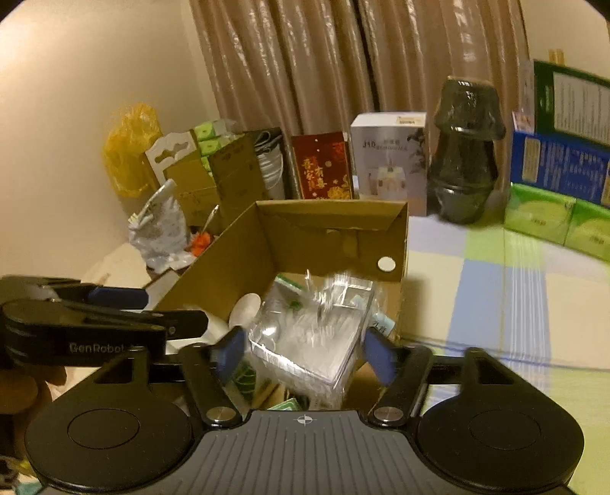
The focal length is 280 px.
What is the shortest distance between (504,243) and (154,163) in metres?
1.398

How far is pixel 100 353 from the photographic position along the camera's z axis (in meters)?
0.092

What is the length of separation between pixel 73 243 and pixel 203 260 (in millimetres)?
1381

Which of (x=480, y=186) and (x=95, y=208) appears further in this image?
(x=95, y=208)

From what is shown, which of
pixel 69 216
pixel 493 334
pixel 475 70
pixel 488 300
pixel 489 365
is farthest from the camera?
pixel 69 216

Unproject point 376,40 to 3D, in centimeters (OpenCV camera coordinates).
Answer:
(34.8, -107.9, 103.2)

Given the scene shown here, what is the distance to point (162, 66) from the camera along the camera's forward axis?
51.76 inches

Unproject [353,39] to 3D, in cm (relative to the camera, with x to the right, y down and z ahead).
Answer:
(24.3, -109.9, 106.5)

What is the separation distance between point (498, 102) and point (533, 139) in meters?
0.082

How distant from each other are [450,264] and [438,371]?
1.213 feet

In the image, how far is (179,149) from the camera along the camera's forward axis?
1.316 metres

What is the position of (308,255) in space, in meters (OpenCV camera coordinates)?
(0.006, -0.012, 0.418)

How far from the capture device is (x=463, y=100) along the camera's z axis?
333mm

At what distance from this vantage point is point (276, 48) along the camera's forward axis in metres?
1.225

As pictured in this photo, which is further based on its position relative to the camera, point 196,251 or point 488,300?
point 196,251

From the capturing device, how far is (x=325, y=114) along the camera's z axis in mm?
1431

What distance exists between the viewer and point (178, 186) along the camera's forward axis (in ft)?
3.648

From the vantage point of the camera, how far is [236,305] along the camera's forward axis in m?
0.365

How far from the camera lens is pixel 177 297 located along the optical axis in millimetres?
273

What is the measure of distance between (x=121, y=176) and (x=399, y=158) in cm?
136.7

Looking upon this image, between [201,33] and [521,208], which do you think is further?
[201,33]

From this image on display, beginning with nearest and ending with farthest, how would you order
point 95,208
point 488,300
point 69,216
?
1. point 488,300
2. point 69,216
3. point 95,208

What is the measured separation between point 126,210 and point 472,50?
1978 millimetres
